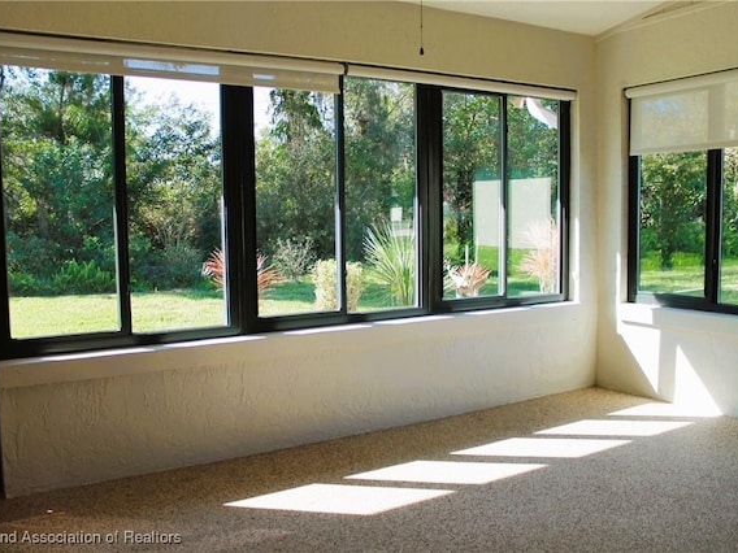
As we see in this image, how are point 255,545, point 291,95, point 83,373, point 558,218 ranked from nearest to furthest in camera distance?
point 255,545 → point 83,373 → point 291,95 → point 558,218

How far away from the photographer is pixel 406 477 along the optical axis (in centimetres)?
347

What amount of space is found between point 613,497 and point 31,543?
254cm

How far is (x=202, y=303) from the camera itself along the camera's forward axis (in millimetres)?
3773

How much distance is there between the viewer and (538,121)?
16.2ft

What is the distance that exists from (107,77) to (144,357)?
4.65ft

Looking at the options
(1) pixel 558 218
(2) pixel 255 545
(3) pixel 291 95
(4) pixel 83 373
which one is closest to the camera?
(2) pixel 255 545

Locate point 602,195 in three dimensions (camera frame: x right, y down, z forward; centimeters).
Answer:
(172, -60, 510)

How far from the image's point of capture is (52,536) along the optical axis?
2.86m

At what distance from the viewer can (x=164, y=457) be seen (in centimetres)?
359

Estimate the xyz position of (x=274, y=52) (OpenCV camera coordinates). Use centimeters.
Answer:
(-52, -123, 377)

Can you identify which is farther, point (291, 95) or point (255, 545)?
point (291, 95)

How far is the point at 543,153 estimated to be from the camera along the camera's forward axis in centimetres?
502

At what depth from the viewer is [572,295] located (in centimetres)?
514

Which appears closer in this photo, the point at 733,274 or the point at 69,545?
the point at 69,545

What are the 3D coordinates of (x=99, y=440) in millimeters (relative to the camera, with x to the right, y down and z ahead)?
(-1348, 822, 3424)

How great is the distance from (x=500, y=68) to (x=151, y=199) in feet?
8.13

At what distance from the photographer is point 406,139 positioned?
4401 millimetres

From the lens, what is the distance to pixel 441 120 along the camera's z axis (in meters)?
4.49

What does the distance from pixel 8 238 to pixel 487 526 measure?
2.57m

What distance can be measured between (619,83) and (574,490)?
3.01 m

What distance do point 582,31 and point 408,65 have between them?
1538 mm

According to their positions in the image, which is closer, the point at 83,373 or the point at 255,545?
the point at 255,545
